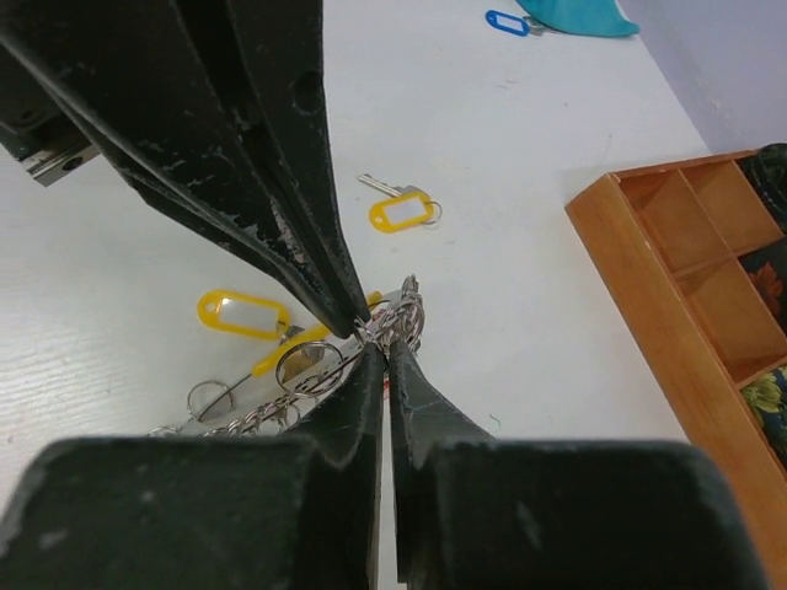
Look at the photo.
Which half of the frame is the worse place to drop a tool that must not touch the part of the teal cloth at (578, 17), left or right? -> Right
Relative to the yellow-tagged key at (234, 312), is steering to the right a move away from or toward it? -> Away from
